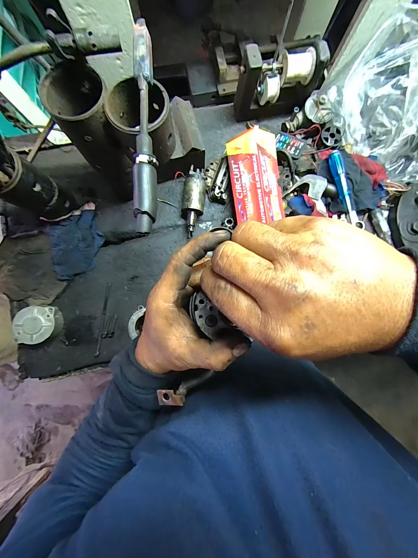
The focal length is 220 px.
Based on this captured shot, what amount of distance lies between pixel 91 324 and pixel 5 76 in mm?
479

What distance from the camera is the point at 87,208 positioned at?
49.4 centimetres

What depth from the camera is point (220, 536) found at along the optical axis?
127 millimetres

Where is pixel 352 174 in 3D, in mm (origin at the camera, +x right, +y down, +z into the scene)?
(331, -241, 509)

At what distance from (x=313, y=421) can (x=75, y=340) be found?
0.511m

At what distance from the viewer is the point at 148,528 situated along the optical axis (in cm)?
13.2

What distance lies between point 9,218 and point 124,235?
0.877ft

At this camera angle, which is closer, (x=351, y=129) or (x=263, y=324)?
(x=263, y=324)

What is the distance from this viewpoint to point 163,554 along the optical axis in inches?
4.70

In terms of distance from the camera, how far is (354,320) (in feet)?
0.377

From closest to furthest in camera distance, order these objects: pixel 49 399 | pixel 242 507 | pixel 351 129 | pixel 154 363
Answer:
pixel 242 507 → pixel 154 363 → pixel 351 129 → pixel 49 399

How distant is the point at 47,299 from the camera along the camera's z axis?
501 millimetres

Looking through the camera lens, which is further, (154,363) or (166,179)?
(166,179)

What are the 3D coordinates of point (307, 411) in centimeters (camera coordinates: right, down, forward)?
(8.9, 12.0, 19.9)

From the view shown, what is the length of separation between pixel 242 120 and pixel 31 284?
0.626 meters

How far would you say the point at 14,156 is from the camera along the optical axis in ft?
1.117

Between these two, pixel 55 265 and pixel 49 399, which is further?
pixel 49 399

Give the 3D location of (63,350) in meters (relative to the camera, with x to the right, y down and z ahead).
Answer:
(-0.333, 0.164, 0.498)

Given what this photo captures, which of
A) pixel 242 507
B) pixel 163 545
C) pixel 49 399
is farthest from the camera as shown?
pixel 49 399

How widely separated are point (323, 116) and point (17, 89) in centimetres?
61.6

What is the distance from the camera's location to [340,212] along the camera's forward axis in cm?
51.8

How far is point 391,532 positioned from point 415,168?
630 millimetres

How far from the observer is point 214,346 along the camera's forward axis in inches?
7.09
